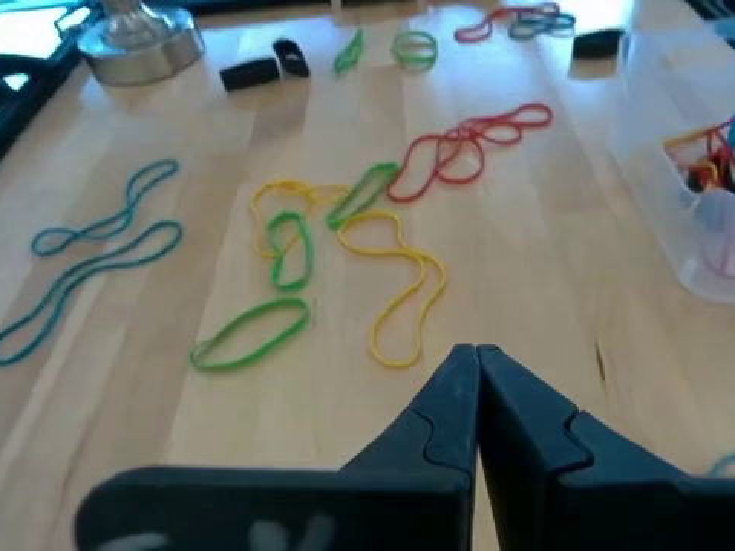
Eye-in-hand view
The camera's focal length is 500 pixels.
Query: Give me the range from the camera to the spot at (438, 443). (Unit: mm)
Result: Estimated at 62 millimeters.
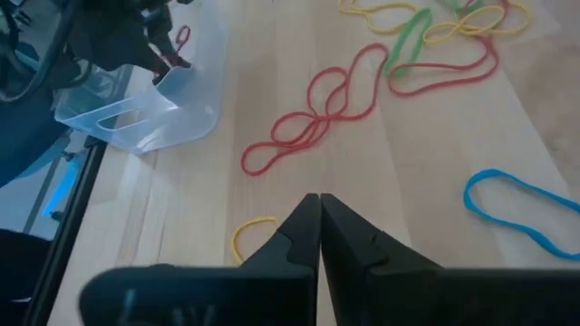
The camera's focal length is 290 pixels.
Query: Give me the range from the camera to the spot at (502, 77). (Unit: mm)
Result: Estimated at 221 millimeters.
